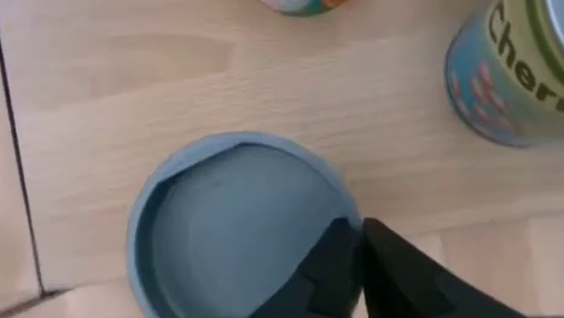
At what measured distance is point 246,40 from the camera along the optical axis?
0.637ft

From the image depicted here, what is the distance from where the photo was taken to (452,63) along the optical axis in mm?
162

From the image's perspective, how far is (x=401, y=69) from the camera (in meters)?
0.18

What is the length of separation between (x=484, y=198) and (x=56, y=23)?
0.23 metres

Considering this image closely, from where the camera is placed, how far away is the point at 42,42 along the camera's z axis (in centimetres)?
21.4

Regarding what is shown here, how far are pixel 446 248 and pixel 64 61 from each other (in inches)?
8.90

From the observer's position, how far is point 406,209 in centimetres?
17.8

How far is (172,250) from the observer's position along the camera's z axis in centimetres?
11.2

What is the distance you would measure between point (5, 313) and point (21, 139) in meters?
0.13

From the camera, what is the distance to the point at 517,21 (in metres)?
0.10

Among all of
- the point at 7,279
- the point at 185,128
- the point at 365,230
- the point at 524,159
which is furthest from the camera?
the point at 7,279

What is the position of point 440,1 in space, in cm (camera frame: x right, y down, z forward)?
(7.3, -7.2, 17.8)

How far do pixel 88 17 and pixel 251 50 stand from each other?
8.6 centimetres

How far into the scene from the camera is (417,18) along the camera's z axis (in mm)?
179

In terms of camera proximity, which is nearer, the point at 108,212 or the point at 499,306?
the point at 499,306

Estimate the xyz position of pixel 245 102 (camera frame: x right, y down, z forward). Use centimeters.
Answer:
(-1.7, -2.7, 19.3)

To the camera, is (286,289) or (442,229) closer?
(286,289)

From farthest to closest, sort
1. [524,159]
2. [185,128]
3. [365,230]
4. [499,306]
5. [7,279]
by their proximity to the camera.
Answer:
[7,279] → [185,128] → [524,159] → [365,230] → [499,306]

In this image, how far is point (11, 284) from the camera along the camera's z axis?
0.867ft

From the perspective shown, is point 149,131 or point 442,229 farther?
point 149,131

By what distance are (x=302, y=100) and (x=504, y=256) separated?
143 millimetres

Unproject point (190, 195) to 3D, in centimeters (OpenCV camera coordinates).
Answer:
(-2.5, 1.0, 11.2)

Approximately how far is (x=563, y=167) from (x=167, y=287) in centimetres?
17.0
